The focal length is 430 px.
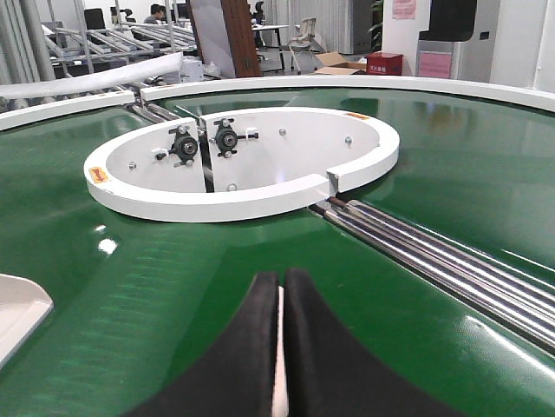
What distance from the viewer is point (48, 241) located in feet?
2.087

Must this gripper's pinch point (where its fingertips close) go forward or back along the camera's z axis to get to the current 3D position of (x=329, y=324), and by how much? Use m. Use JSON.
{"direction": "back", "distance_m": 0.031}

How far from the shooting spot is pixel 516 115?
3.674 feet

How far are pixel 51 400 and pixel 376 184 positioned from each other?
586 mm

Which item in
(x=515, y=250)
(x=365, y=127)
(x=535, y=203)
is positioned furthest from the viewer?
(x=365, y=127)

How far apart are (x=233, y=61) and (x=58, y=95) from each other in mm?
793

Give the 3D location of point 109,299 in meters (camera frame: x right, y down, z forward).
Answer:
(-0.195, 0.122, 0.502)

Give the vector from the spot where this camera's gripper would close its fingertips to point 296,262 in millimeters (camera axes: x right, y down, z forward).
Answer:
(24, 58, 431)

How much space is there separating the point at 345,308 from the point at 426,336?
0.278 ft

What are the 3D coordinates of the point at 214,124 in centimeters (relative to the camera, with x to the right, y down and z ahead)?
(-16.6, -18.4, 113.1)

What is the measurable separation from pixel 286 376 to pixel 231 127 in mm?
1058

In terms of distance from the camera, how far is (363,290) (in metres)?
0.492

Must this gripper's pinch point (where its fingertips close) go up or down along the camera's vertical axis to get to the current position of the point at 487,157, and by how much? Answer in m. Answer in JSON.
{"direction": "up", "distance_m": 0.104}

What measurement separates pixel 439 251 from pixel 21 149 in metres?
1.009

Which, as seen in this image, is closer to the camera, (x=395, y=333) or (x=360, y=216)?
(x=395, y=333)

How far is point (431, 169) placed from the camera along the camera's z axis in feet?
2.704

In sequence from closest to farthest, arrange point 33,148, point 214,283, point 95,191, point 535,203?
point 214,283, point 535,203, point 95,191, point 33,148

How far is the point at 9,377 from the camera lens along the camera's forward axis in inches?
15.88

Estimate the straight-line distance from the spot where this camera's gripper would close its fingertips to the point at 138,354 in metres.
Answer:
0.353

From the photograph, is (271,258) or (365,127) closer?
(271,258)

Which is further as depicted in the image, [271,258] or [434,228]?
[434,228]

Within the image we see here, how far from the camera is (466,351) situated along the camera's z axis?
0.401m

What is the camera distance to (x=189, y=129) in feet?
3.582

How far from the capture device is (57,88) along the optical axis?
1864 millimetres

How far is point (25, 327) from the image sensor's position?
0.461 m

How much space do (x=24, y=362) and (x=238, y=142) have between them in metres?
0.820

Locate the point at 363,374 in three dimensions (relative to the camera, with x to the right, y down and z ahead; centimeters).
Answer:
(1.4, 2.9, 7.0)
